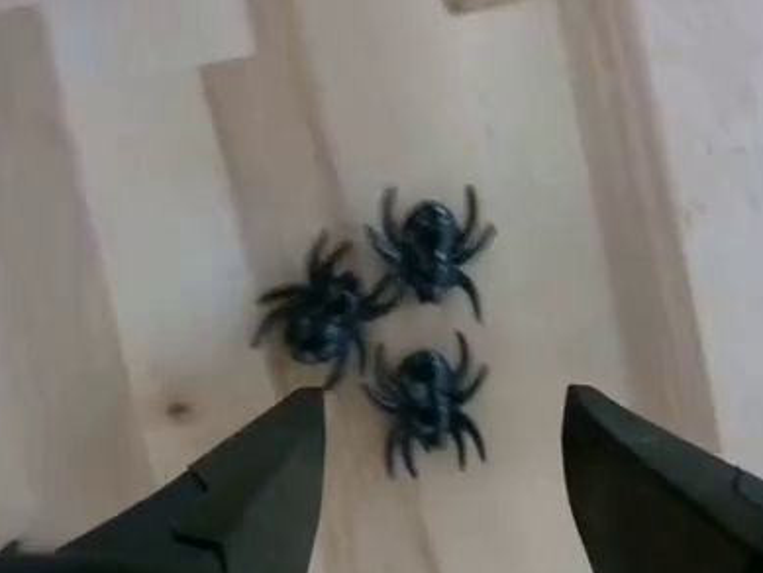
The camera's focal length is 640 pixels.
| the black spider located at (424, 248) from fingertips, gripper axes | left by 0.004 metres, up by 0.021 metres, forward by 0.044 metres |
